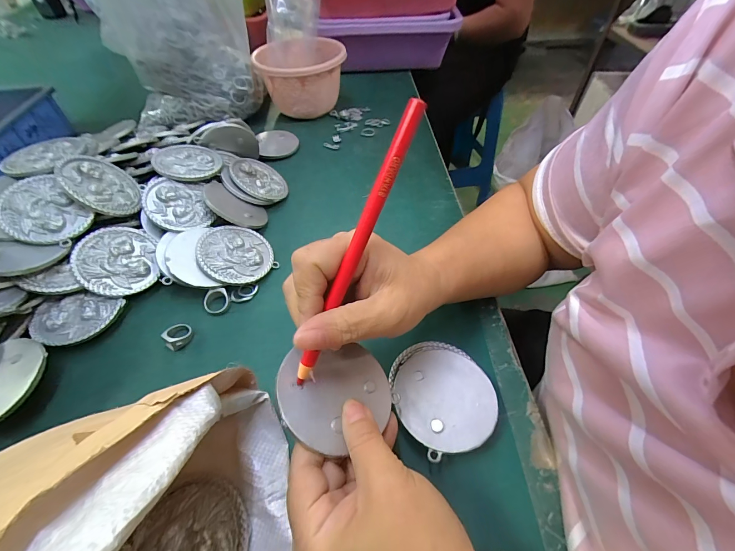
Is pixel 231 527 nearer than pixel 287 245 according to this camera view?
Yes

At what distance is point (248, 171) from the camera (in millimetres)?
413

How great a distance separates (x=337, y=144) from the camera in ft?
1.666

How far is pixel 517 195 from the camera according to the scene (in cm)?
30.5

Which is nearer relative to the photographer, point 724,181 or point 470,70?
point 724,181

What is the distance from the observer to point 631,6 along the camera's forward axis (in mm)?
1064

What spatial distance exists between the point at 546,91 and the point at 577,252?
1.819m

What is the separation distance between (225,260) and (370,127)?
33.2cm

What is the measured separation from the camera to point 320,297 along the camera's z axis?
0.180 m

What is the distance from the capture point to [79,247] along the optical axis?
31.8 cm

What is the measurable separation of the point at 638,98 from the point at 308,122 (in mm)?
478

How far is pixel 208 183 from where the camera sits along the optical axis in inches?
15.31

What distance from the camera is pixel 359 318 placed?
7.10 inches

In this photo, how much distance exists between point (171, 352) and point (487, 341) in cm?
28.6

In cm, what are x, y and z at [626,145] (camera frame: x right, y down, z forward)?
(14.2, -7.1, 18.0)

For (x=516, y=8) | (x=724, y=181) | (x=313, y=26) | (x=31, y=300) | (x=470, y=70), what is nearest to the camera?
(x=724, y=181)

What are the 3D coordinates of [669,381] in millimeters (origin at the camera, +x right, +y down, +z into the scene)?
(144, 51, 157)

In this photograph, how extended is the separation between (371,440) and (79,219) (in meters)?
0.346

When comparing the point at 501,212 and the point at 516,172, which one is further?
the point at 516,172

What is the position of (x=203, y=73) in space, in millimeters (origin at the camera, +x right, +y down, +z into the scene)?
(-250, -307, 501)

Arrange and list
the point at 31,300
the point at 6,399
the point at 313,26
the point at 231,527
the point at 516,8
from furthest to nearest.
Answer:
1. the point at 516,8
2. the point at 313,26
3. the point at 31,300
4. the point at 6,399
5. the point at 231,527

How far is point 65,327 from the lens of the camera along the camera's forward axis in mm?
299

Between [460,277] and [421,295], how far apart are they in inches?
2.14
